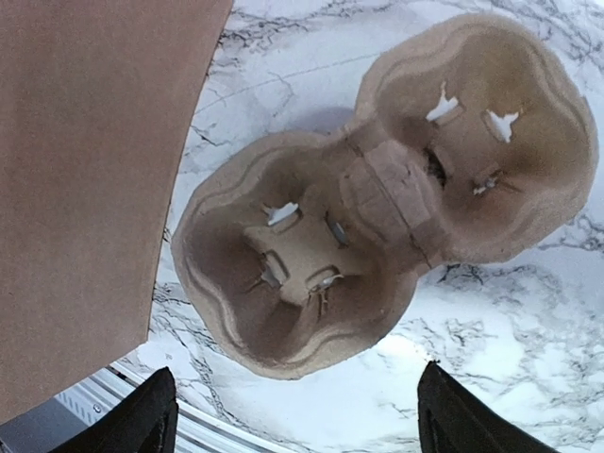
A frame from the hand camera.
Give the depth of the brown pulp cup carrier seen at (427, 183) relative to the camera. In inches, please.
5.0
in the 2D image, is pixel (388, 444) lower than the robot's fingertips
yes
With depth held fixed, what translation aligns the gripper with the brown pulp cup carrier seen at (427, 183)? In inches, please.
2.1 right, 1.8 up
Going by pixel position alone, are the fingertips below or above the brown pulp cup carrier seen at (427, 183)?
below
